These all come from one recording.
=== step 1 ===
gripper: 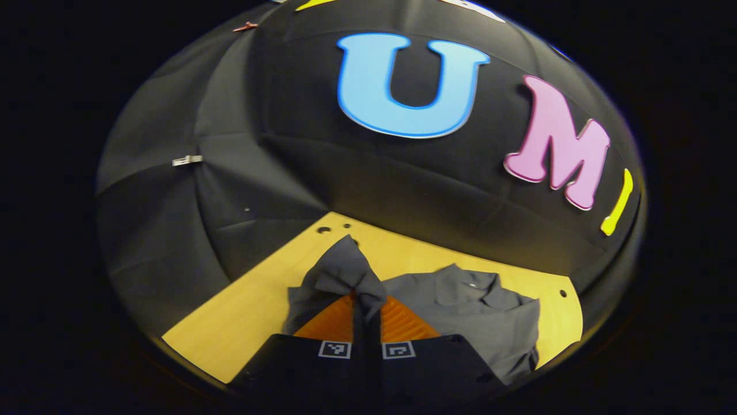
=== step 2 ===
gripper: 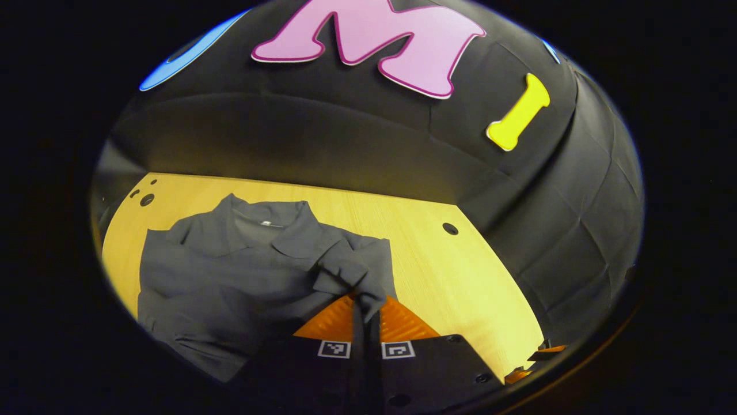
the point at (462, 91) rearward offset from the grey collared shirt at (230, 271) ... 47 mm
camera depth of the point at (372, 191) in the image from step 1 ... 495 mm
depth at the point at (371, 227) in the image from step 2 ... 397 mm
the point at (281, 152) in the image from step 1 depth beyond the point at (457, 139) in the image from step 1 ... 177 mm
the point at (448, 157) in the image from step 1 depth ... 358 mm
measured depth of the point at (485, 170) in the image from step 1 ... 339 mm
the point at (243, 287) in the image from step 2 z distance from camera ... 189 mm
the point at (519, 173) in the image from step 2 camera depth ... 474 mm
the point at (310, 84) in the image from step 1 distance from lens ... 338 mm
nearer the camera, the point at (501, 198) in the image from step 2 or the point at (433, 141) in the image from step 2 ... the point at (433, 141) in the image from step 2
